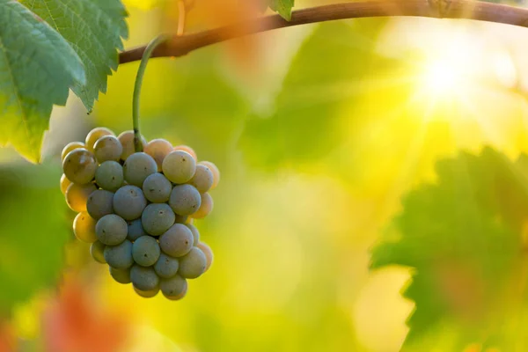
Give me the direct distance from the vine stem at (140, 84) to point (150, 202). Tell me briefly.
0.056 meters or so.
Which is further off, point (35, 82) or the vine stem at (140, 84)? Tell me briefly.
Looks like the vine stem at (140, 84).
Please tell me the depth of the grape bunch at (140, 209) as seen from the camera. Answer in a sentence.
It's about 0.410 meters away.
i need the depth for the green grape at (129, 202)
Tell me briefly.
Roughly 0.406 meters.
Taking depth into account, what's the distance between the grape bunch at (140, 209) and the green grape at (129, 202)? Tell me briefly.
approx 0.007 meters
What depth would a depth sensor at the camera report for point (100, 151)? Tell me briefly.
0.417 meters, roughly.
